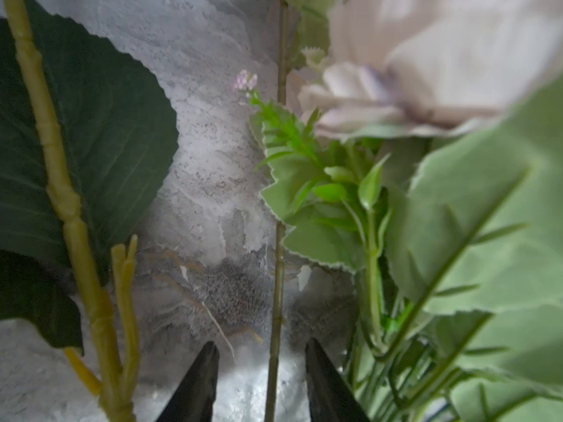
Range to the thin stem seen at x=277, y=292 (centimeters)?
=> 12.3
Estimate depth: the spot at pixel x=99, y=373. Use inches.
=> 3.9
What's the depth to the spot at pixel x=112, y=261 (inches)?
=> 3.5
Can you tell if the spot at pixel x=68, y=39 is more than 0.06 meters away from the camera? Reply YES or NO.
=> YES
